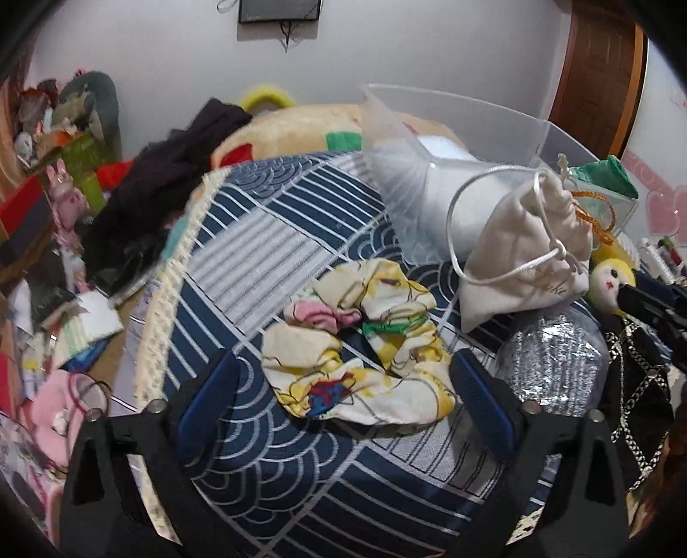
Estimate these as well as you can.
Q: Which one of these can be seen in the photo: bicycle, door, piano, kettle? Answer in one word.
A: Door
Q: Measure how far the point at <429, 185> and the patterned blanket located at <292, 129> are from each other. [m] Digits only.
A: 0.461
Q: Farther one, the white drawstring bag located at <523, 262> or the patterned blanket located at <292, 129>?
A: patterned blanket
Q: Tell me if the silver glittery pouch located at <558, 360> is beyond 0.2 m from the camera. Answer yes or no.
A: no
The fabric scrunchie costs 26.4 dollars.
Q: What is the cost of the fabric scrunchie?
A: The fabric scrunchie costs 26.4 dollars.
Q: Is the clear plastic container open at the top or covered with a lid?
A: The clear plastic container is open at the top.
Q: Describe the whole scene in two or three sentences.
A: A gripper reaches over a surface covered in navy and white patterned fabric, with a ruffled, ring-shaped piece of cloth between its jaws. To the right are several small items, including a pouch and a clear plastic container. The room behind is cluttered, with dark cloth and assorted belongings piled on the left and a wooden door at the upper right.
Q: Could you estimate how far the yellow-and-white printed cloth located at <360, 339> is from the camera? [m] Digits only.
A: 0.126
